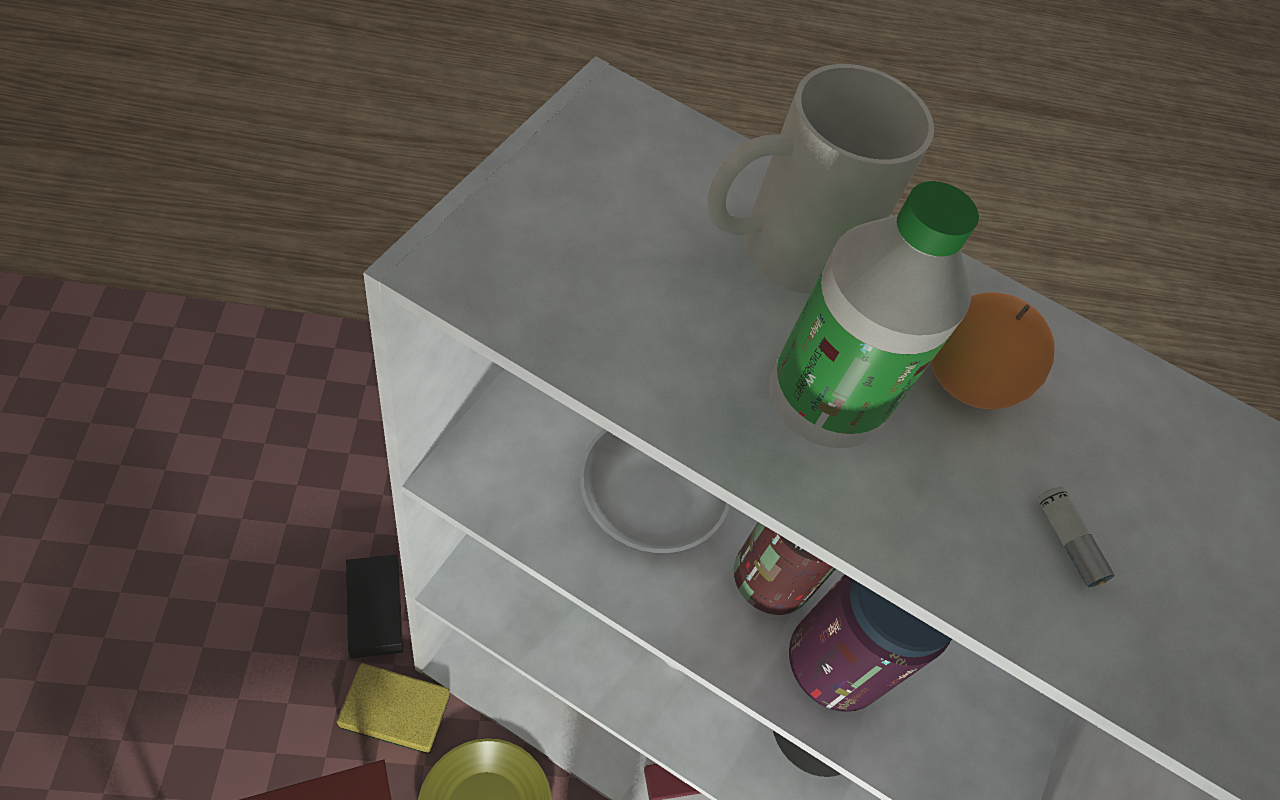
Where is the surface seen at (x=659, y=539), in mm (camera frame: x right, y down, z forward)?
(15, 104, 702)

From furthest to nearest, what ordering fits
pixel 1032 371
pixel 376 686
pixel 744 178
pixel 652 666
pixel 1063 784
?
pixel 376 686 > pixel 652 666 > pixel 1063 784 > pixel 744 178 > pixel 1032 371

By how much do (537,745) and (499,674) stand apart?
0.093m

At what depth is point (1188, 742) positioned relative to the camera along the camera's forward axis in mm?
436

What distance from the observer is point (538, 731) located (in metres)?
1.088

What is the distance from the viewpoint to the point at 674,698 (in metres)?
0.892

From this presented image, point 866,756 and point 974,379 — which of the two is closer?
point 974,379

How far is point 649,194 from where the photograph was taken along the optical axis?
0.565 metres

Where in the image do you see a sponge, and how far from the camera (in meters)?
(394, 708), 1.061 meters

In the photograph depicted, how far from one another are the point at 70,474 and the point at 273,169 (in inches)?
59.45

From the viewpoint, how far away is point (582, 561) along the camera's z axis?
69.2 centimetres

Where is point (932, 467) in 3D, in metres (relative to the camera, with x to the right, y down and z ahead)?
(0.153, 0.035, 0.494)

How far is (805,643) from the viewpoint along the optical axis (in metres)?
0.640

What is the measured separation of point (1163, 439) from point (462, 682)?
0.823 metres

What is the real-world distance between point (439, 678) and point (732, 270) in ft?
2.442

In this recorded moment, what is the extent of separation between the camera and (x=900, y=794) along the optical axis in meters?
0.640

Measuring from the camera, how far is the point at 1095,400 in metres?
0.536

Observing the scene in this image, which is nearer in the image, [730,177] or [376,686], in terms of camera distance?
[730,177]

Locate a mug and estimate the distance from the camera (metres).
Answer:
[823,174], 0.472 metres
